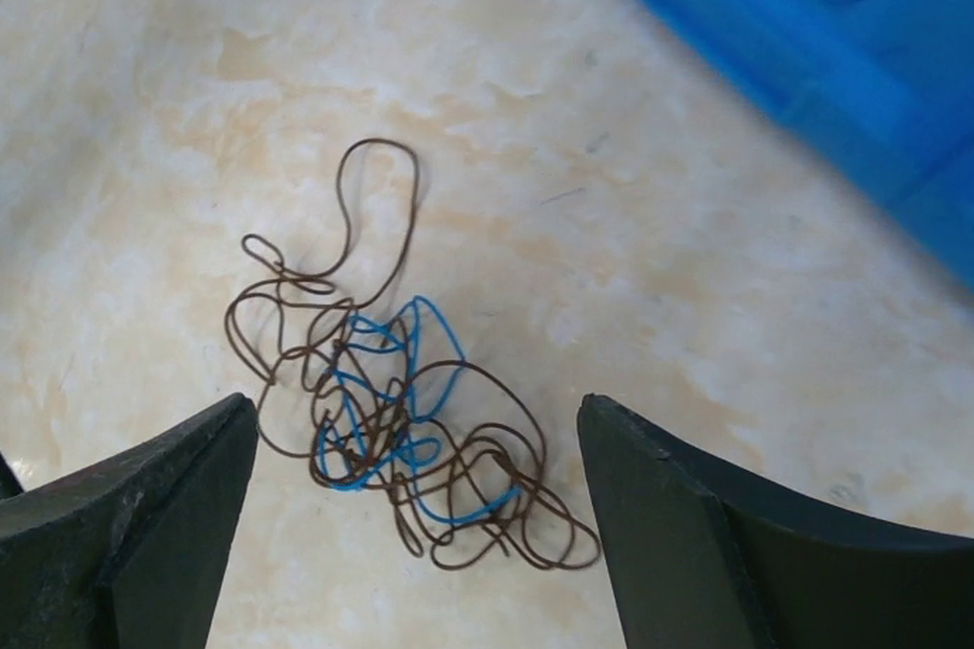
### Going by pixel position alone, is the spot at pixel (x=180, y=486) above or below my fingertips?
below

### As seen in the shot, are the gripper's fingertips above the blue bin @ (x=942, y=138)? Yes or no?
no

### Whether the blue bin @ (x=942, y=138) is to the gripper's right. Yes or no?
yes

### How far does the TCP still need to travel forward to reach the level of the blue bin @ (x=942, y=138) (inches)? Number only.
2.2

